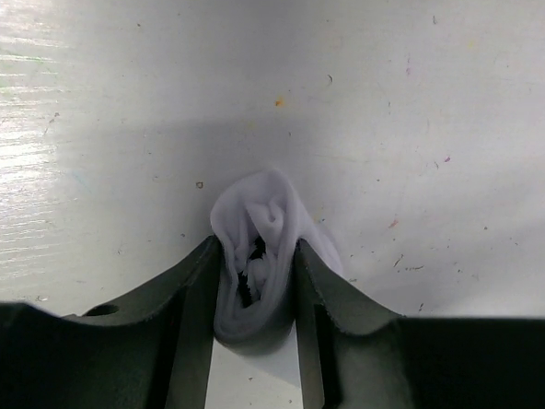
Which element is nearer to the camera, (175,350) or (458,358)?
(458,358)

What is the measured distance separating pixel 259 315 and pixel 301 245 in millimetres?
30

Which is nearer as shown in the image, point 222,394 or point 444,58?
point 444,58

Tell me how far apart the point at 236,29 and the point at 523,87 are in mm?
144

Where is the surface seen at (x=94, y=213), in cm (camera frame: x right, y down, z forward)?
(-6.4, 0.3, 12.9)

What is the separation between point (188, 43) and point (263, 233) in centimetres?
7.4

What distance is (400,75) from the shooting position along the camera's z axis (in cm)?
14.5

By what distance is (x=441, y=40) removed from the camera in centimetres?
14.4

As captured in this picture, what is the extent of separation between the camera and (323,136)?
147 mm

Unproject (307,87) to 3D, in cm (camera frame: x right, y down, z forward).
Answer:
(1.3, -4.4, 13.4)

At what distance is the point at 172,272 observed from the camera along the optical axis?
0.337 feet

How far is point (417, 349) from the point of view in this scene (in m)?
0.032

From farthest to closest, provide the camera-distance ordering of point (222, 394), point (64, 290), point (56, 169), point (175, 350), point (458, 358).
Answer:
point (222, 394) → point (64, 290) → point (56, 169) → point (175, 350) → point (458, 358)

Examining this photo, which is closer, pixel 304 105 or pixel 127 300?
pixel 127 300

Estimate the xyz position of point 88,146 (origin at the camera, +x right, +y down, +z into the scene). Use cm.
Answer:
(-6.0, -1.9, 11.7)

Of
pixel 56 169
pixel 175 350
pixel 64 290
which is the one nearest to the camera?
pixel 175 350

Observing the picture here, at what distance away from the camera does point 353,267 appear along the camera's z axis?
190mm

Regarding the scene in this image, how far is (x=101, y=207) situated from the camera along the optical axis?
0.422 ft

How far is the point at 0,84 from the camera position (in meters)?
0.101

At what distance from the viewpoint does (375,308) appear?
0.078 meters

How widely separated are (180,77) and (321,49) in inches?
2.02

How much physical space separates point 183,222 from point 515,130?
0.563 feet
